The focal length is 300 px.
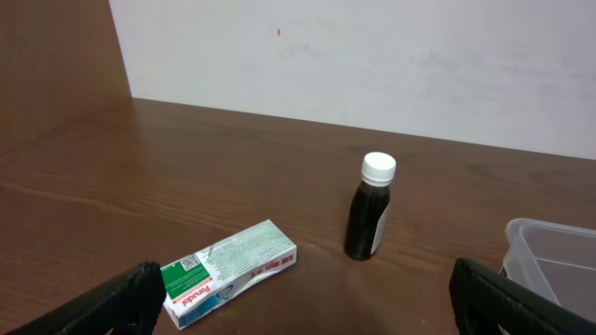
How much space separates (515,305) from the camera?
0.217 ft

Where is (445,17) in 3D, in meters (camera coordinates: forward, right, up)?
(0.481, 0.233, 0.243)

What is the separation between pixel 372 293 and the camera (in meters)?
0.286

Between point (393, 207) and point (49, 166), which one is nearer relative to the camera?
point (393, 207)

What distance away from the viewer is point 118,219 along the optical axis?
35.6 centimetres

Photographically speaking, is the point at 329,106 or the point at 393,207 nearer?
the point at 393,207

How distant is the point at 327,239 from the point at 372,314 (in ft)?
0.315

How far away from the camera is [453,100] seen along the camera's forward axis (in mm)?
540

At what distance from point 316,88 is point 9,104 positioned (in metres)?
0.503

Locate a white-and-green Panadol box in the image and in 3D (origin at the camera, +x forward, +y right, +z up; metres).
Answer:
(228, 270), at (0.262, -0.062, -0.089)

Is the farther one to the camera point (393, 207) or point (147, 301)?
point (393, 207)

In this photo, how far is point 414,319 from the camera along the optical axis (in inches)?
10.44

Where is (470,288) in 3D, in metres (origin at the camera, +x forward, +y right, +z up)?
(0.083, 0.047, -0.033)

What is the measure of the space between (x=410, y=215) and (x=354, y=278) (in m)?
0.133

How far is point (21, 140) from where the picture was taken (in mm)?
495

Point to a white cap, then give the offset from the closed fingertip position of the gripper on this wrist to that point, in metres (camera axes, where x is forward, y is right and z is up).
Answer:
(378, 168), offset (0.171, 0.070, 0.033)

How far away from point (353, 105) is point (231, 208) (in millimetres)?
329

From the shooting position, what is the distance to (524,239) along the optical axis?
219mm

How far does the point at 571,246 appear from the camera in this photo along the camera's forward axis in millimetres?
212
